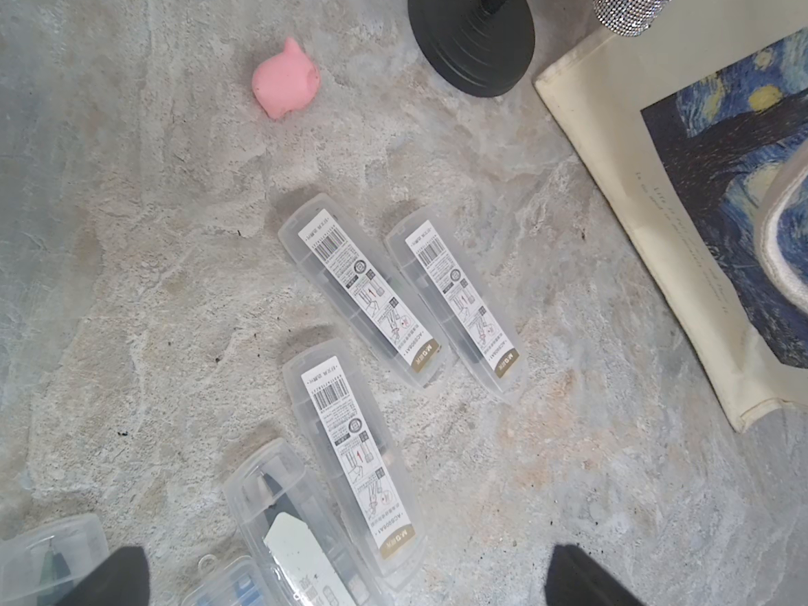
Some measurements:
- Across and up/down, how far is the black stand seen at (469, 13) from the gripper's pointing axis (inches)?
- 3.5 inches to the right and 4.4 inches up
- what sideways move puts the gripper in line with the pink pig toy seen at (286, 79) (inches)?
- 1.6 inches to the left
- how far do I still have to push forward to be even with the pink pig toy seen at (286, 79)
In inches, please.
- about 9.5 inches
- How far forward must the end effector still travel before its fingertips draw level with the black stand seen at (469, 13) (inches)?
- about 13.5 inches
